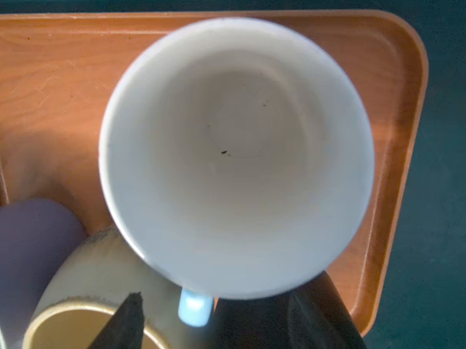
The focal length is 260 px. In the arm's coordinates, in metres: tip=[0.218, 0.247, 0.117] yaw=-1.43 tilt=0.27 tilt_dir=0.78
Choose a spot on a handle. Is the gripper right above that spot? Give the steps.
Handle: at (193, 311)
Where the gripper would land: (231, 192)
Gap right in the picture ≈ -0.008 m
Gap up in the picture ≈ -0.016 m
Picture right, in the arm's axes = (cos(yaw), sin(yaw)) = (cos(-1.43), sin(-1.43)) = (0.140, -0.990)
Picture up, in the arm's axes = (-sin(yaw), cos(yaw)) = (0.990, 0.140)
Move = gap right · picture right + gap up · picture up = -0.008 · (0.140, -0.990) + (-0.016) · (0.990, 0.140) = (-0.017, 0.006) m
Goal = tip + move = (0.218, 0.247) + (-0.017, 0.006) = (0.201, 0.253) m
Distance to move = √((-0.017)² + 0.006²) = 0.018 m
Lined up (within 0.02 m)? 0.018 < 0.02, so yes
